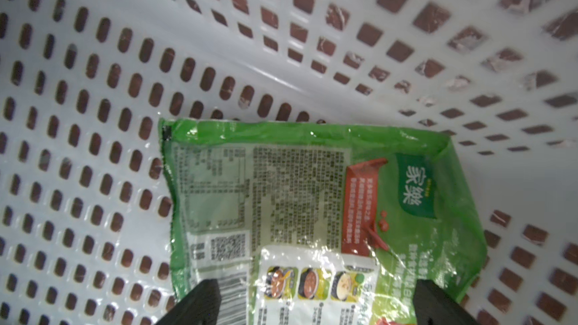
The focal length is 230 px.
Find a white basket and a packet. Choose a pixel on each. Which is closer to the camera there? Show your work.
White basket: pixel (550, 157), depth ≈ 8.2 cm
Packet: pixel (319, 214), depth ≈ 11.3 cm
Depths: 8.2 < 11.3
Closer to the camera: white basket
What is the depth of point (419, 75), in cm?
7.3
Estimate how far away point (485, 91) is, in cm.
6.8
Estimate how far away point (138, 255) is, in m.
0.117
